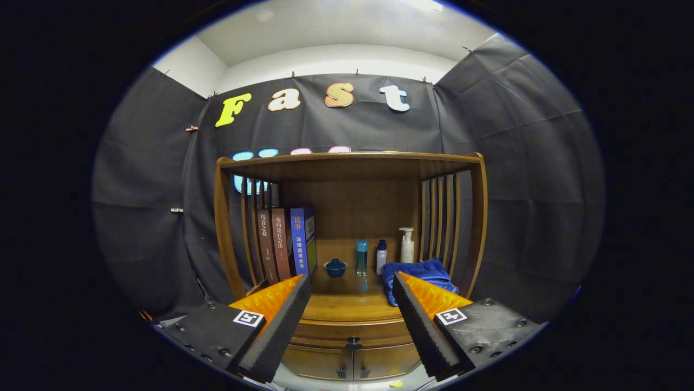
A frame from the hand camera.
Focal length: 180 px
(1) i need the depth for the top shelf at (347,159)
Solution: 323 millimetres
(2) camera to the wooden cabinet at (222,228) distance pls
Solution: 285 millimetres
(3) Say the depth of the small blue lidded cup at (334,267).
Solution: 520 millimetres
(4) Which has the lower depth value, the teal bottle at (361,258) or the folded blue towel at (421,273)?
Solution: the folded blue towel
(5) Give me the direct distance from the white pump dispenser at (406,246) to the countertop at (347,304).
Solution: 292 millimetres
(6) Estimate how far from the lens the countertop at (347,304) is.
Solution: 368 millimetres
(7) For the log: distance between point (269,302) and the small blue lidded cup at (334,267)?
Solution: 463 millimetres
